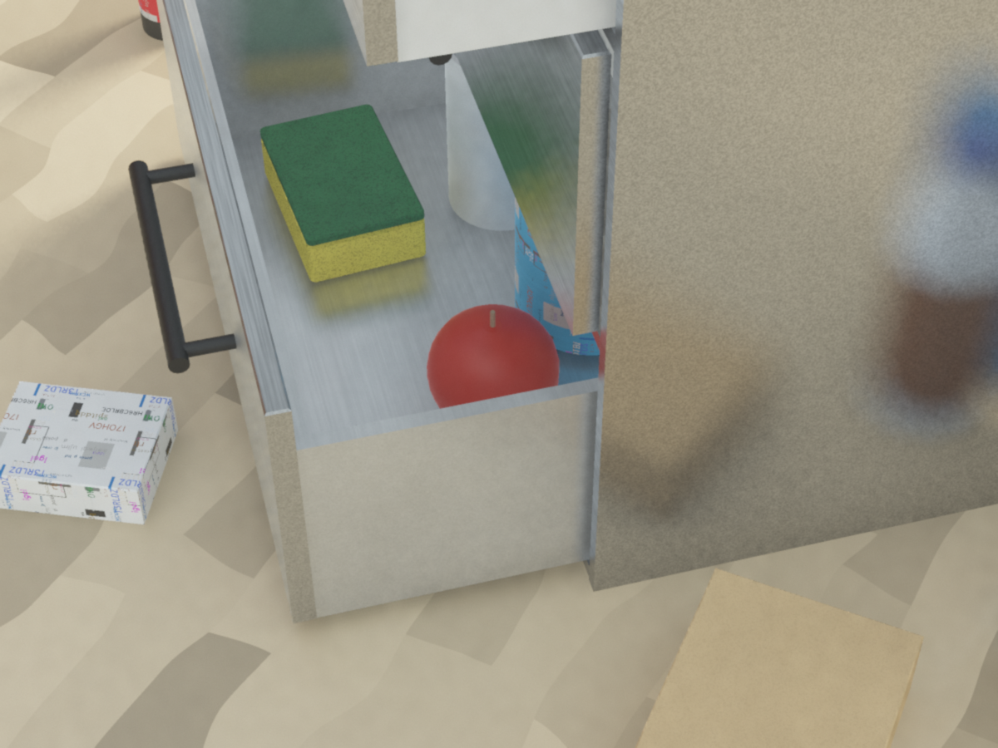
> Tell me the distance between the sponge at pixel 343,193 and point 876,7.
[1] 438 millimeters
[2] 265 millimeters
1
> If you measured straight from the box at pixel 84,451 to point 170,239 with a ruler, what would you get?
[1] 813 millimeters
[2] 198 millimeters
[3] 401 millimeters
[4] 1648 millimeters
2
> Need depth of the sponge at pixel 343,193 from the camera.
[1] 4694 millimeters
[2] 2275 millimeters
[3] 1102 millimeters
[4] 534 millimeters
3
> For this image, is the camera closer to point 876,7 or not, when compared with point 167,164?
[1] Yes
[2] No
1
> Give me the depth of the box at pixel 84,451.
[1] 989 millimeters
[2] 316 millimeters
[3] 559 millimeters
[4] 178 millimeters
1
